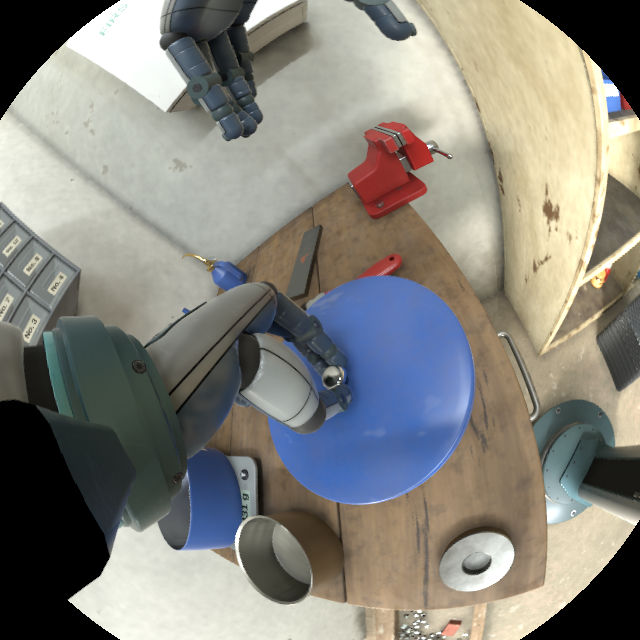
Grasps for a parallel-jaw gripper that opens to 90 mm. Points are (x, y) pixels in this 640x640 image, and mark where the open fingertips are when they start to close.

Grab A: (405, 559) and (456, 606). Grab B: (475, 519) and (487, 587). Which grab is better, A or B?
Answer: B

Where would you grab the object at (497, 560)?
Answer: [[430, 562], [524, 546]]

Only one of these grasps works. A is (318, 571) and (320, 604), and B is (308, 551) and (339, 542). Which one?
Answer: B

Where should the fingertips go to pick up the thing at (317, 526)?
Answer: [[302, 576], [338, 600]]

